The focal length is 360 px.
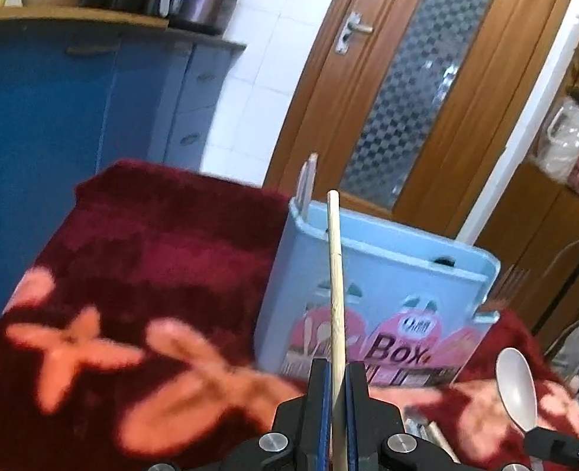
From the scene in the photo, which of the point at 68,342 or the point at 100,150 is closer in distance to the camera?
the point at 68,342

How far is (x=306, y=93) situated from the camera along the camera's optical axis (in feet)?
4.504

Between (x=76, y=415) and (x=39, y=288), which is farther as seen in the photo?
(x=39, y=288)

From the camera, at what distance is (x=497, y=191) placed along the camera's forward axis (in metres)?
1.342

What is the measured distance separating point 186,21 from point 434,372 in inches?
50.03

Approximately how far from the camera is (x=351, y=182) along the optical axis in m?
1.505

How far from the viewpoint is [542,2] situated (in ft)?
3.276

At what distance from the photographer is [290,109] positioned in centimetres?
140.9

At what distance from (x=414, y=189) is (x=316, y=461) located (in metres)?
1.499

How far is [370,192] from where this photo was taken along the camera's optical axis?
1.510m

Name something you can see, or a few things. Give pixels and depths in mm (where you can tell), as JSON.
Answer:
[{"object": "thin wooden chopstick", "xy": [336, 285]}, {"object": "light blue utensil box", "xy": [397, 279], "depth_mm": 225}, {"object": "wooden door", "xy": [427, 66], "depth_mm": 1251}, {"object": "spoon", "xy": [518, 389], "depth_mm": 193}]

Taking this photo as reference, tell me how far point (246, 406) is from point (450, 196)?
1.436m

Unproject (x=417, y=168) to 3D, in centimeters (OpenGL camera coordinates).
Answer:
(51.8, 28.4, -142.1)

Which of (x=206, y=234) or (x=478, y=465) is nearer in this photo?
(x=478, y=465)

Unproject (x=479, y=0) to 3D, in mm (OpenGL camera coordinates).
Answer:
(696, 963, -1084)

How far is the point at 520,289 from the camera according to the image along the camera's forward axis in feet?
3.116

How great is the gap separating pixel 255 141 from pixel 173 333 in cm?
131.2

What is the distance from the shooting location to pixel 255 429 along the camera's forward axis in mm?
199
